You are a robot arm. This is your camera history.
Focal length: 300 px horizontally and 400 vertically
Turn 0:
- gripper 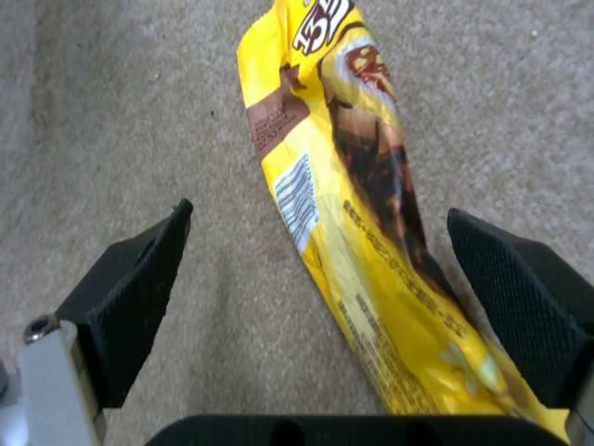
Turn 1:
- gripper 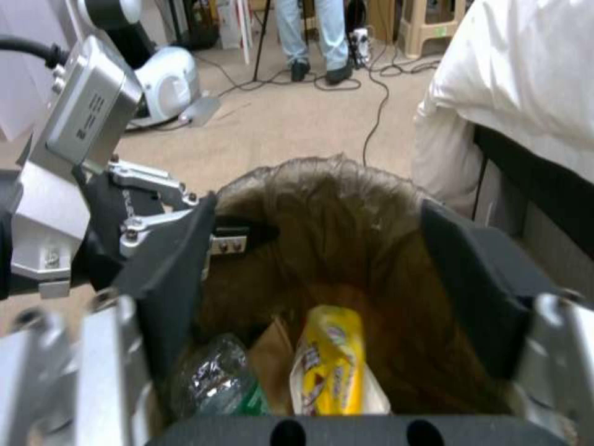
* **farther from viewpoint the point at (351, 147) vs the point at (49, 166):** The point at (351, 147).
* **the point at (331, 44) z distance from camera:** 170.2 centimetres.
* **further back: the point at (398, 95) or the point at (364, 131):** The point at (398, 95).
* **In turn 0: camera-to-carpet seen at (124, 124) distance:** 18.8 centimetres.
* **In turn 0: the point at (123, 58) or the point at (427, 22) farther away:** The point at (123, 58).
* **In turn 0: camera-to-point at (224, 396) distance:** 14.6 centimetres.
